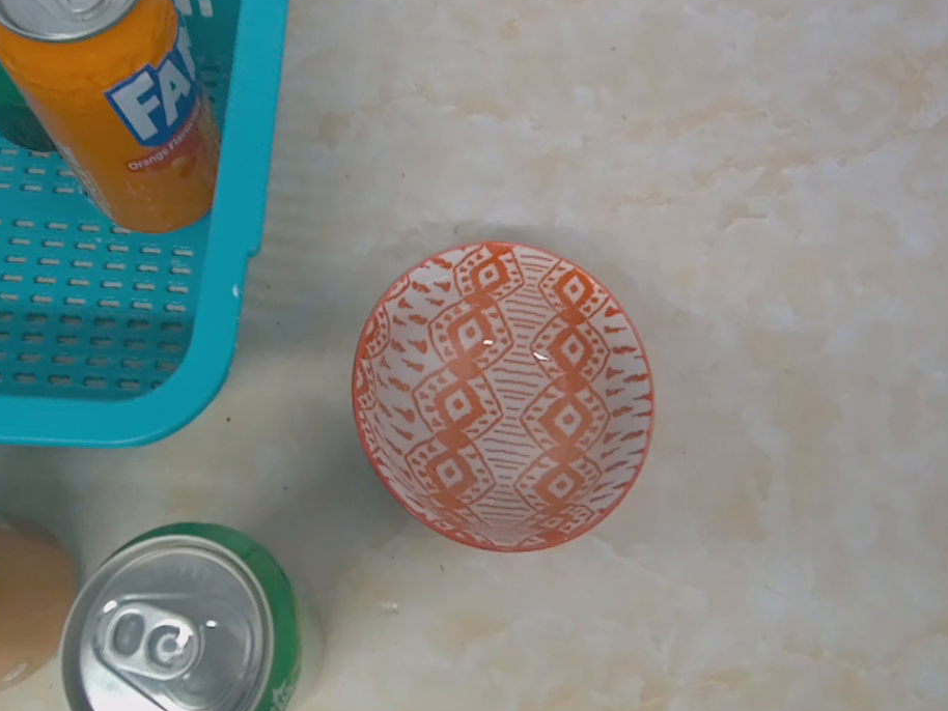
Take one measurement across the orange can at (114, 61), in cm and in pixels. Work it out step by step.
Actual size ≈ 5.9 cm
Edges: (32, 111), (179, 23)
Size in the image = √((179 − 32)² + (111 − 23)²) = 171 px
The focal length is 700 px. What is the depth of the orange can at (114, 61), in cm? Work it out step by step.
Distance = focal length × actual size / size in the image = 700 × 5.9 / 171 = 24.2 cm
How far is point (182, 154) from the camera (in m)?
0.281
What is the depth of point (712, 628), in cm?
29.8
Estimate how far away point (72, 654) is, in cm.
18.0
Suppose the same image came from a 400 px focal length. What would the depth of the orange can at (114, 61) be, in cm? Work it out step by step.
Distance = focal length × actual size / size in the image = 400 × 5.9 / 171 = 13.8 cm
